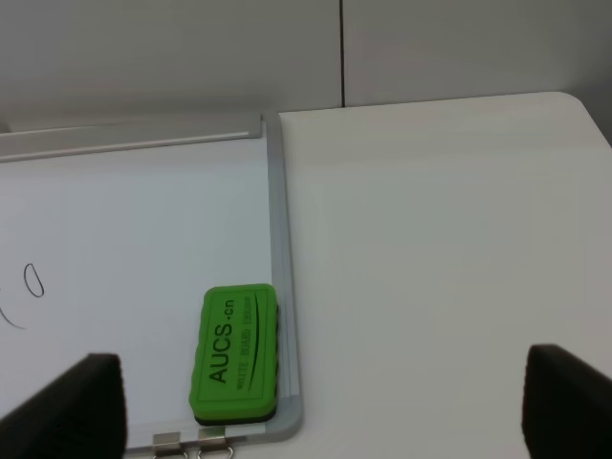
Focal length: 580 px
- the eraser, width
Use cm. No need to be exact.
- 6 centimeters
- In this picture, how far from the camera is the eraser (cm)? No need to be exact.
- 42 centimeters
